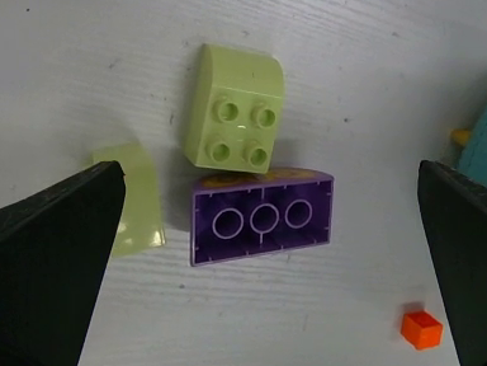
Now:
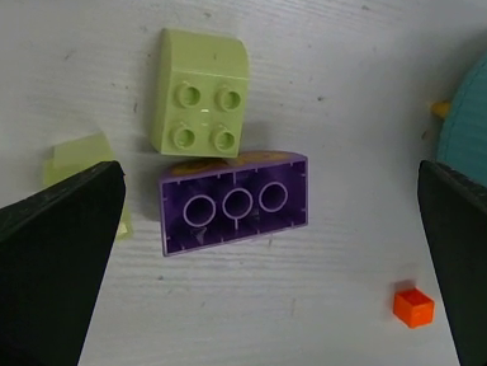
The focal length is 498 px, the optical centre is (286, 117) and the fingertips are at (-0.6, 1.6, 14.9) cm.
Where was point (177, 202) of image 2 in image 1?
[207, 214]
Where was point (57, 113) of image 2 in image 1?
[98, 120]
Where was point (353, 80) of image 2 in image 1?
[379, 104]
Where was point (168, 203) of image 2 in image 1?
[199, 215]
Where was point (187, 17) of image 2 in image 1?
[226, 33]
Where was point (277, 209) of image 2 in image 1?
[301, 225]
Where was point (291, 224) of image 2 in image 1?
[313, 241]
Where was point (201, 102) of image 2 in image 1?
[238, 118]
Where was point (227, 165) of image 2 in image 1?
[257, 181]
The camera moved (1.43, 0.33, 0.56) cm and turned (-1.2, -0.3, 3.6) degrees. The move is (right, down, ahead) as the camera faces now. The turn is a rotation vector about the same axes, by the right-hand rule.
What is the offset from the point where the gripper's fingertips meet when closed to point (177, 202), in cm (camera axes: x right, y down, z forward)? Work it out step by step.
Match in image 1: (207, 214)
Lens distortion: small
With the camera's turn undone = (207, 214) rotated by (1.2, 0.3, -3.6) degrees = (216, 208)
Parallax in x = 216 - 177 = 39 px
Pixels from centre = 216 - 286 = -70 px
Depth = (focal length * move right - pixels from centre * move ahead) / parallax = (498 * 1.43 - (-70) * 0.56) / 39 = (712.14 - (-39.2)) / 39 = 751.34 / 39 = 19.3 cm
Right of the camera = (x - centre x) * depth / focal length = (177 - 286) * 19.3 / 498 = -4.2 cm
Down from the camera = (y - centre y) * depth / focal length = (202 - 117) * 19.3 / 498 = 3.3 cm
Offset = (right, down, depth) - fingertips = (-4.2, 3.3, 19.3) - (-0.6, 1.6, 14.9) = (-3.6, 1.7, 4.4) cm
Between the fingers? no
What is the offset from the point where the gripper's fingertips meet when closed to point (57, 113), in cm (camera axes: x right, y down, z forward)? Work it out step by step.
Match in image 1: (98, 120)
Lens distortion: small
With the camera's turn undone = (98, 120) rotated by (1.2, 0.3, -3.6) degrees = (101, 121)
Parallax in x = 101 - 57 = 44 px
Pixels from centre = 101 - 286 = -185 px
Depth = (focal length * move right - pixels from centre * move ahead) / parallax = (498 * 1.43 - (-185) * 0.56) / 44 = (712.14 - (-103.6)) / 44 = 815.74 / 44 = 18.5 cm
Right of the camera = (x - centre x) * depth / focal length = (57 - 286) * 18.5 / 498 = -8.5 cm
Down from the camera = (y - centre y) * depth / focal length = (113 - 117) * 18.5 / 498 = -0.1 cm
Offset = (right, down, depth) - fingertips = (-8.5, -0.1, 18.5) - (-0.6, 1.6, 14.9) = (-7.9, -1.7, 3.6) cm
Between the fingers? no
